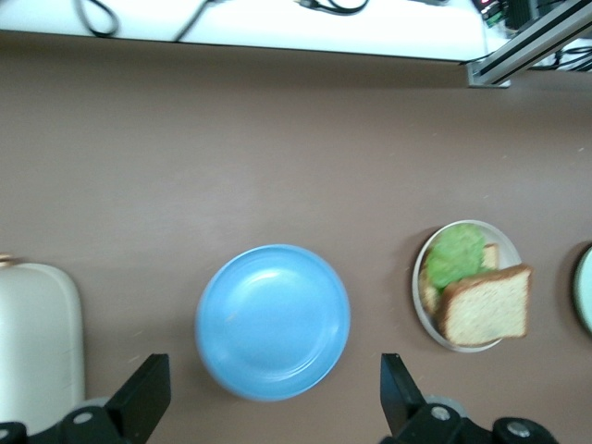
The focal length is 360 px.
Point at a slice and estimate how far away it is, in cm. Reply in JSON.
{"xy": [484, 307], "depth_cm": 51.4}
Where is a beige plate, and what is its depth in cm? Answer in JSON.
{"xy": [509, 254], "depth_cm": 57.9}
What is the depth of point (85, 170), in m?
0.45
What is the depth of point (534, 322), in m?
0.59
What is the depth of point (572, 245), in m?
0.62
